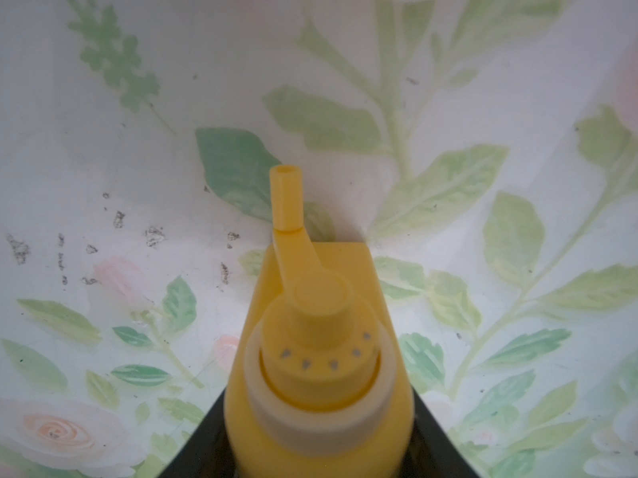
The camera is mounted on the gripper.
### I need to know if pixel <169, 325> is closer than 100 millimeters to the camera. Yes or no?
No

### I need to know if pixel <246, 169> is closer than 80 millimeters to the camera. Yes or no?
No

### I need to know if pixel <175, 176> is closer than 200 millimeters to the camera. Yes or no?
Yes

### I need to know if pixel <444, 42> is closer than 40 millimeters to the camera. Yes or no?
No

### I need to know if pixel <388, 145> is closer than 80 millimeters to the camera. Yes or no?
No

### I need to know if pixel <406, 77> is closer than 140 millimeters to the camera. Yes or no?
Yes

